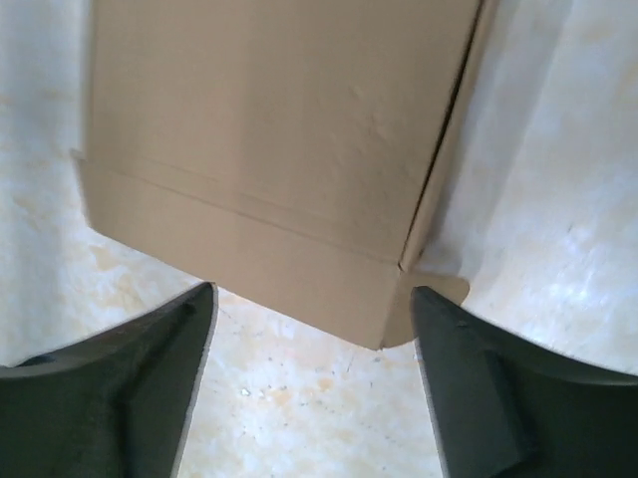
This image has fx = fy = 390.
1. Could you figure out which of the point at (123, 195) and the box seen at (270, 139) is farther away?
The point at (123, 195)
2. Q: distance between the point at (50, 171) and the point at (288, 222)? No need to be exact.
32 cm
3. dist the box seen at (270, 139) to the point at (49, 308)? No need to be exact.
39 cm
